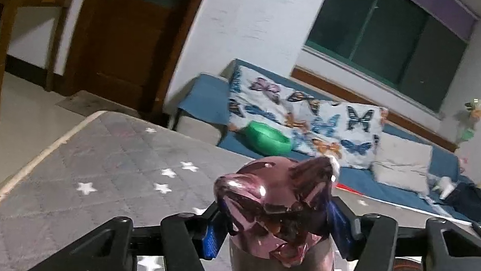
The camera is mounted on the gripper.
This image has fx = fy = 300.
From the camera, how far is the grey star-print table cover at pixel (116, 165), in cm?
37.0 cm.
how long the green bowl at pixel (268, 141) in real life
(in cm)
25.2 cm.
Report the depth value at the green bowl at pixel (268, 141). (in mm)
1471 mm.
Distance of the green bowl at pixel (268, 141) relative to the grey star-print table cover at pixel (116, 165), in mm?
1113 mm.
